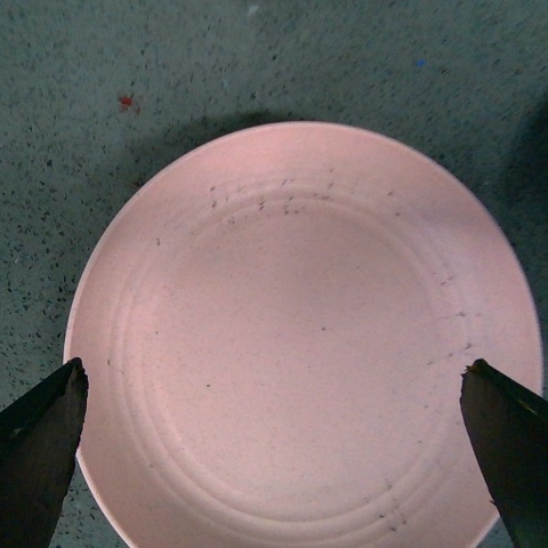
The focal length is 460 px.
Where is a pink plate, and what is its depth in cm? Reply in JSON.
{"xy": [287, 303], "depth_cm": 23.2}
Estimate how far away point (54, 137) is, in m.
0.23
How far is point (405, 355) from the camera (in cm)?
23.7
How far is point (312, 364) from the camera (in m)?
0.23
